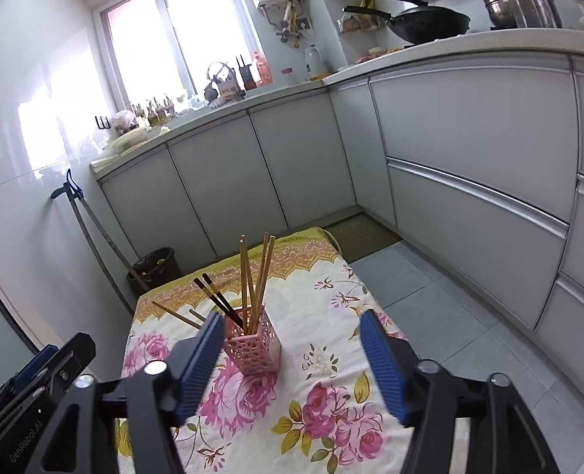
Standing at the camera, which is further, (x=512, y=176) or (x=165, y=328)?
(x=165, y=328)

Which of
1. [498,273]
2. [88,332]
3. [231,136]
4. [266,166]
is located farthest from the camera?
[266,166]

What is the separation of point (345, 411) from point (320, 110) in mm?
1216

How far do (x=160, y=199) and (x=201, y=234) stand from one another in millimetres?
269

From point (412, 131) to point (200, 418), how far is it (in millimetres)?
902

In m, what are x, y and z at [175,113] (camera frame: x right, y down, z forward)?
(-0.772, -0.832, 1.491)

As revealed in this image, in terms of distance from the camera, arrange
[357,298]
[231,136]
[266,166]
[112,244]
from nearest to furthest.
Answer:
1. [357,298]
2. [112,244]
3. [231,136]
4. [266,166]

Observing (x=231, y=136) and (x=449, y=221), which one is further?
(x=231, y=136)

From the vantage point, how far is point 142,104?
1.391 metres

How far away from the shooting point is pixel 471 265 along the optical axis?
0.665m

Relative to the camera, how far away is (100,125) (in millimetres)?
1125

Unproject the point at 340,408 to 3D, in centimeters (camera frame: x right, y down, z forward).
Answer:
(6.8, 23.8, 30.5)

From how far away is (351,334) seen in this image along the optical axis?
42.0cm

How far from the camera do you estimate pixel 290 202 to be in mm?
1317

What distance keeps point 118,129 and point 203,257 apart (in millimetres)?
1084

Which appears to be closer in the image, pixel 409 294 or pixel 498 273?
pixel 498 273

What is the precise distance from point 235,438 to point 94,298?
2.493 ft

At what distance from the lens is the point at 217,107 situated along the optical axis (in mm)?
1432

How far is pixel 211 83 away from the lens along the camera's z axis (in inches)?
58.04

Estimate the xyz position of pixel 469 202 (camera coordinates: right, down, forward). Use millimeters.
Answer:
(480, -101, 589)

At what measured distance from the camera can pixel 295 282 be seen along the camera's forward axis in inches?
23.44

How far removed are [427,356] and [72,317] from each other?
1.072 m

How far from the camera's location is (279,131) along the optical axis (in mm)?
1162
